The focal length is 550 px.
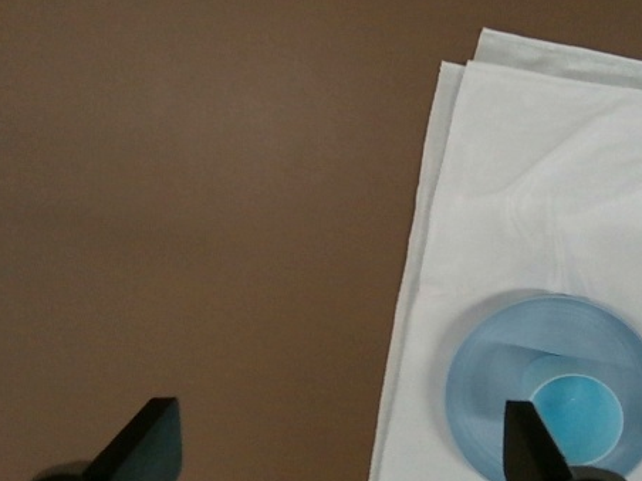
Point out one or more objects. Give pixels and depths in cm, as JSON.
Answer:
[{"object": "blue plate", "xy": [486, 373], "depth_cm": 51.3}, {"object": "blue cup", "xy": [575, 413], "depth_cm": 47.5}]

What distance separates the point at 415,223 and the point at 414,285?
0.060 metres

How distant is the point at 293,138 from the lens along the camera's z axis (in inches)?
21.06

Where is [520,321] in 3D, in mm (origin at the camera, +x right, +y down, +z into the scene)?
(187, 76, 502)

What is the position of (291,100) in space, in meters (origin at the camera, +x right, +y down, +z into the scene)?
(-0.027, -0.135, 0.531)

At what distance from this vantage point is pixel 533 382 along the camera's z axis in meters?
0.506

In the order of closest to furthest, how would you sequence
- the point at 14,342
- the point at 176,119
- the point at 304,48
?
the point at 304,48 → the point at 176,119 → the point at 14,342

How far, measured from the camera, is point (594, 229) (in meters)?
0.484

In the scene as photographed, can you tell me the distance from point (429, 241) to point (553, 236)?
0.115m

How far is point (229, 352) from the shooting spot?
0.574 metres

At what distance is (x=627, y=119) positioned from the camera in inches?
18.40

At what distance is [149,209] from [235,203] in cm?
9.0

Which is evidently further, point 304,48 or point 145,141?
point 145,141

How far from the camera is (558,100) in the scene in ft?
1.566

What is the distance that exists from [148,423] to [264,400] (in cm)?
44.9

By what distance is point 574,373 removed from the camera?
48.3 cm

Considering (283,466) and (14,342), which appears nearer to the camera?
(283,466)

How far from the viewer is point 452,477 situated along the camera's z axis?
53.9 cm
